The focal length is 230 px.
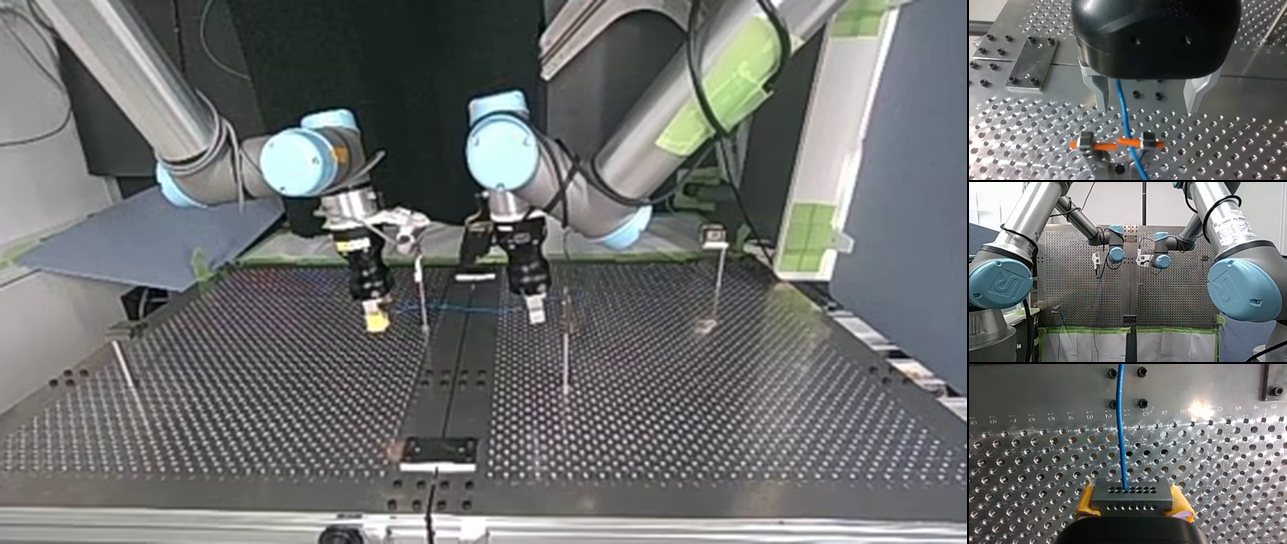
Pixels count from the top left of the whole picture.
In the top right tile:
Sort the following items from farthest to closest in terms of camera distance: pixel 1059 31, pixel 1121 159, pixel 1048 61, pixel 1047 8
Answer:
pixel 1047 8, pixel 1059 31, pixel 1048 61, pixel 1121 159

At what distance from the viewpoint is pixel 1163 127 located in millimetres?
282

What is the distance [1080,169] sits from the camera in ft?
0.837

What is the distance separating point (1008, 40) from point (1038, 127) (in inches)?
6.75

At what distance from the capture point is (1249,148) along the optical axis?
26.7cm

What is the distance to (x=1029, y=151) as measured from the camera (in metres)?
0.266

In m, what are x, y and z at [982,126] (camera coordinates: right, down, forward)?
(-0.183, 0.036, 0.284)

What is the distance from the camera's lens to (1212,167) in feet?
0.835

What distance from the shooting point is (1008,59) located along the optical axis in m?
0.344

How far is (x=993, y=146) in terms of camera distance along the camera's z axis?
0.269 meters

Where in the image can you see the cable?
(1124, 111)

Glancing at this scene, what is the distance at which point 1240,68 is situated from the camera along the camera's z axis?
0.333 meters

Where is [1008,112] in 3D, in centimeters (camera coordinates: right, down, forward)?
(-15.6, 1.9, 29.5)

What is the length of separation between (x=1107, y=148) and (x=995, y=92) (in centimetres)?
27.6

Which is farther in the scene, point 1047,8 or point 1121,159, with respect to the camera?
point 1047,8

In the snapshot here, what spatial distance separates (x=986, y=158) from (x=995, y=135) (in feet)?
0.094

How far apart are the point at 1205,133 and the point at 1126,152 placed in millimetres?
98

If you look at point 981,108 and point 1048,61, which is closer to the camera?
point 981,108

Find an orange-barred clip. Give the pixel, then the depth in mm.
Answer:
(1129, 142), 100 mm
